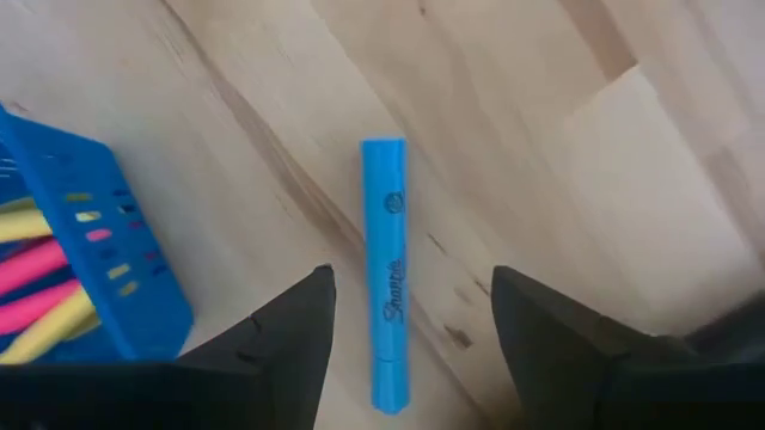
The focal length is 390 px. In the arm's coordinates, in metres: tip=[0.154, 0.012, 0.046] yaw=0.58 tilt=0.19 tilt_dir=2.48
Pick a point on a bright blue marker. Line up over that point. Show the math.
Bright blue marker: pixel (385, 275)
Where the gripper would land: (411, 235)
Gap right in the image ≈ -0.010 m
Gap up in the image ≈ -0.012 m
Image right, in the arm's axes = (cos(yaw), sin(yaw)) = (cos(0.58), sin(0.58)) = (0.836, 0.548)
Image up, in the arm's axes = (-sin(yaw), cos(yaw)) = (-0.548, 0.836)
Move = gap right * image right + gap up * image up = -0.010 * (0.836, 0.548) + (-0.012) * (-0.548, 0.836) = (-0.002, -0.016) m
New position = tip + move = (0.154, 0.012) + (-0.002, -0.016) = (0.152, -0.004) m
Length of the move = sqrt((-0.002)^2 + (-0.016)^2) = 0.016 m
Already lined up (within 0.02 m)? 0.016 < 0.02, so yes
